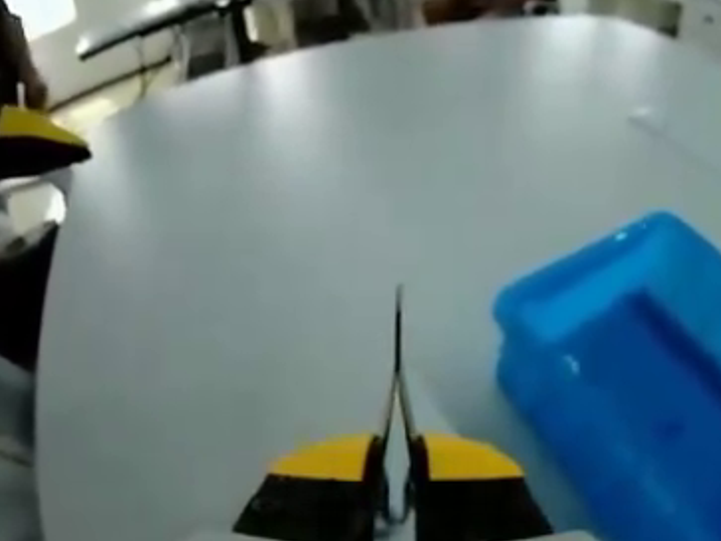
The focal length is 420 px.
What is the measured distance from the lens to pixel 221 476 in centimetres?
17.1

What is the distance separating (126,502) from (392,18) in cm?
226.6

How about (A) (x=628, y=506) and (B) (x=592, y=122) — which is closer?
(A) (x=628, y=506)

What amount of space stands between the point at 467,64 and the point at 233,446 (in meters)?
0.53

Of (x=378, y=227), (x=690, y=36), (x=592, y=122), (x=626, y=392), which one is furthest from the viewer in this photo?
(x=690, y=36)

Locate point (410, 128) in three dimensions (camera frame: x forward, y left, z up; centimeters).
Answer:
(38.1, -4.6, 13.4)

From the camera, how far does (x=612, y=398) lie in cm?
17.1

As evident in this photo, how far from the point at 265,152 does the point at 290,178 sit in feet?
0.20

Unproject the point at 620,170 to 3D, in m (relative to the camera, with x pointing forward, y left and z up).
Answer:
(0.306, -0.223, 0.082)

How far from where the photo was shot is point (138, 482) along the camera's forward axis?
167 mm

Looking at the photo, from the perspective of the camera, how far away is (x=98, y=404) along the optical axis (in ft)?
0.65

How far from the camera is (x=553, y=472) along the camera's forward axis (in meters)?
0.15

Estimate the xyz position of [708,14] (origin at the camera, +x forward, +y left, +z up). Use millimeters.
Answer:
(1382, -1880, 1342)

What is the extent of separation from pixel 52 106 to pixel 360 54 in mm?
3957

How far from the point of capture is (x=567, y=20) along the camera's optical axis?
2.367 ft

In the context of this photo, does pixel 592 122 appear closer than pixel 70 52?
Yes

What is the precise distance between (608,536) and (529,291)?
114mm

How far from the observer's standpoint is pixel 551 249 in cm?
25.0

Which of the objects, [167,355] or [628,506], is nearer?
[628,506]

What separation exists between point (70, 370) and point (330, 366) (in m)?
0.17

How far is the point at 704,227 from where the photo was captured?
24.4 centimetres

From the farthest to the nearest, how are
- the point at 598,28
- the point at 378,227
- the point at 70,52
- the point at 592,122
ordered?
the point at 70,52, the point at 598,28, the point at 592,122, the point at 378,227

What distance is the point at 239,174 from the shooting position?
353 mm
